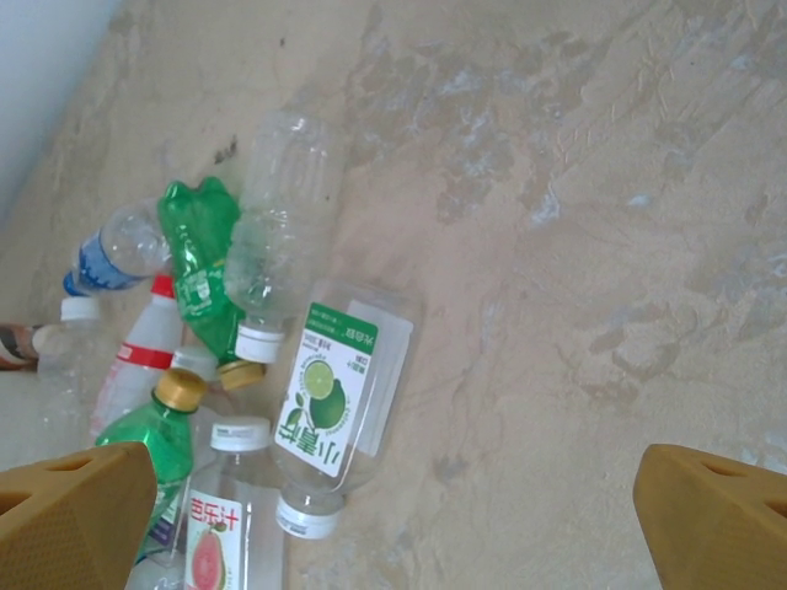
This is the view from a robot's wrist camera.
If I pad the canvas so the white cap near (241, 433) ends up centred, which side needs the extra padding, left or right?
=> left
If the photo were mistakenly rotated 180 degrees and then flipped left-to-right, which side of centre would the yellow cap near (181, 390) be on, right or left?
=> left
